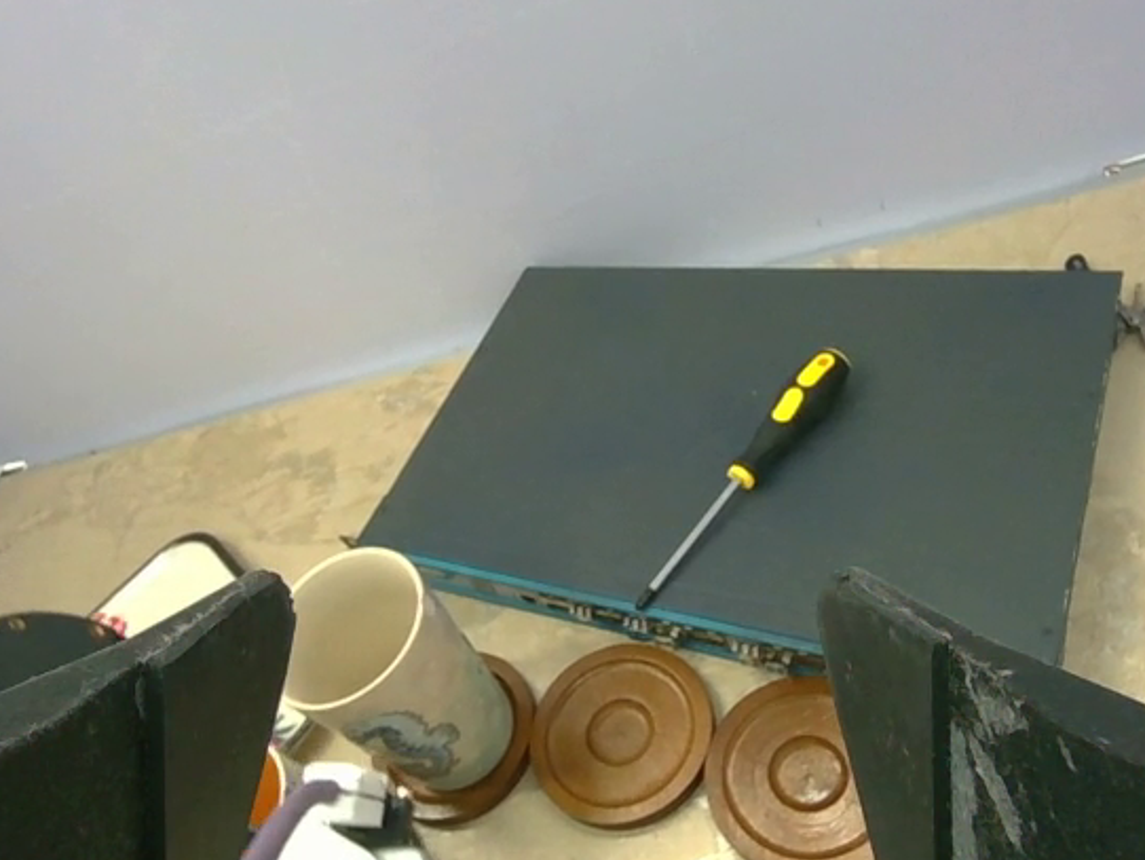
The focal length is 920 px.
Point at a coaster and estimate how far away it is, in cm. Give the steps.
Pixel: (624, 725)
Endpoints: (598, 824), (645, 646)
Span in pixels = √((645 − 598)² + (824 − 646)²) = 184 px
Real span ≈ 10.6 cm
Depth = focal length × real span / span in pixels = 920 × 10.6 / 184 = 53.0 cm
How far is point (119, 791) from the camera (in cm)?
9.2
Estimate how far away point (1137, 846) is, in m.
0.068
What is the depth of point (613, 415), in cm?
63.4
